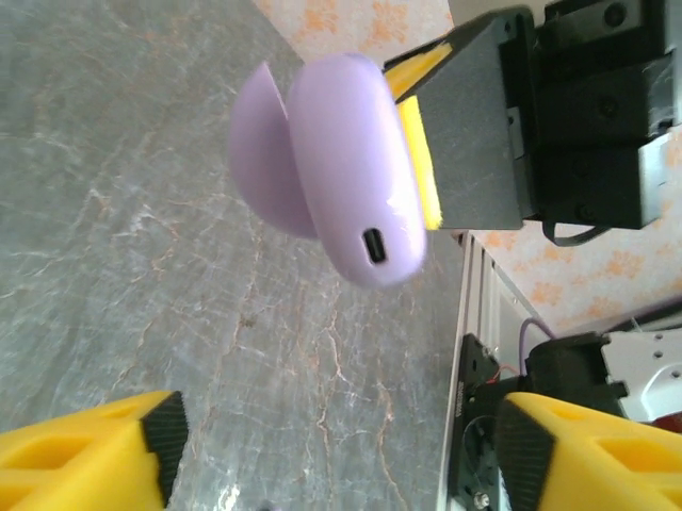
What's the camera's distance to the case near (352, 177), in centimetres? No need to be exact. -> approximately 7 centimetres
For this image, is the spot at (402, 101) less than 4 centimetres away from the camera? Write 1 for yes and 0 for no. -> 0
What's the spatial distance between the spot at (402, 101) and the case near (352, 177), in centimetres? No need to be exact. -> approximately 4 centimetres
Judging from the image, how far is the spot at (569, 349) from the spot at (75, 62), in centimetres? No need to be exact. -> approximately 46 centimetres
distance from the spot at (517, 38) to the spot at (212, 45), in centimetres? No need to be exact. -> approximately 37 centimetres
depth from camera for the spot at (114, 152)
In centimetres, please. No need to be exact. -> approximately 28 centimetres
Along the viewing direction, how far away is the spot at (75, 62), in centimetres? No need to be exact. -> approximately 29 centimetres
